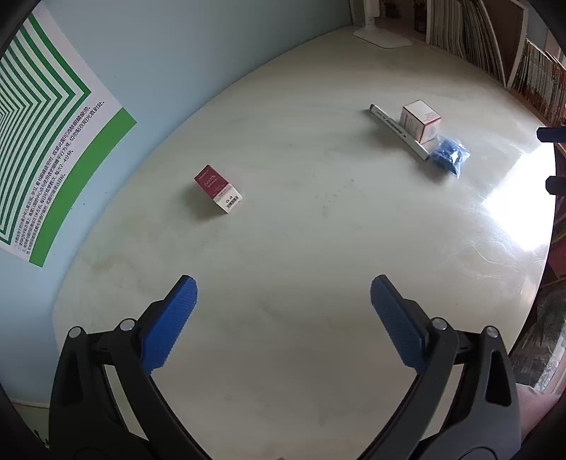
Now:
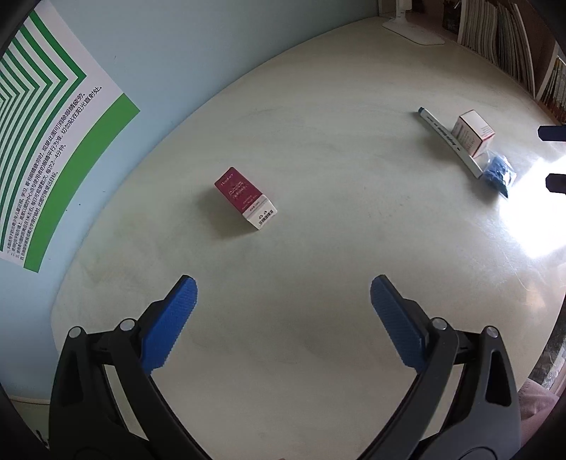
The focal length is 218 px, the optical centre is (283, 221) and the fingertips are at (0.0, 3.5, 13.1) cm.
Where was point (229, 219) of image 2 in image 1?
[206, 208]
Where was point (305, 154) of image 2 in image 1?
[267, 152]
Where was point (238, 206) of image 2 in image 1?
[211, 193]
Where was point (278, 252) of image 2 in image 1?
[242, 229]
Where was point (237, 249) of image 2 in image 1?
[211, 230]
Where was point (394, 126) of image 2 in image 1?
[347, 123]
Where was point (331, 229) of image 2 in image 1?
[284, 209]
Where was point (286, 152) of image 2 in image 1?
[252, 151]
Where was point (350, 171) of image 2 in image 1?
[304, 163]
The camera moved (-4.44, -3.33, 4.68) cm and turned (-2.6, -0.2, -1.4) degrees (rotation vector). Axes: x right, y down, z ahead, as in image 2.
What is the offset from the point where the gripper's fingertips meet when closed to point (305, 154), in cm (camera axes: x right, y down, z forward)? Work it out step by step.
In image 1: (267, 152)
Lens distortion: small
Without the rotation = (267, 152) rotated by (2.6, 0.2, 1.4) degrees = (269, 141)
Shift in x = 269 - 305 = -36 px
Pixels from centre = 269 - 283 = -14 px
Depth = (focal length * move right - pixels from centre * move ahead) / shift = (218 * (-4.44) - (-14) * 4.68) / (-36) = (-967.92 - (-65.52)) / (-36) = -902.4 / (-36) = 25.1 cm
Right of the camera: about 2.5 cm
Down from the camera: about -8.0 cm
From the fingertips = (right, down, depth) - fingertips = (2.5, -8.0, 25.1) - (0.0, 3.5, 13.1) = (2.5, -11.5, 12.0) cm
Between the fingers? no
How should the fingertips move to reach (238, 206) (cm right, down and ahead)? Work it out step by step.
In image 1: (211, 193)
Lens distortion: too large to triangulate
Estimated depth: about 21.3 cm
Right of the camera = (x - centre x) * depth / focal length = (238 - 283) * 21.3 / 218 = -4.4 cm
Down from the camera = (y - centre y) * depth / focal length = (206 - 221) * 21.3 / 218 = -1.5 cm
From the fingertips = (right, down, depth) - fingertips = (-4.4, -1.5, 21.3) - (0.0, 3.5, 13.1) = (-4.4, -5.0, 8.2) cm
Between the fingers? no
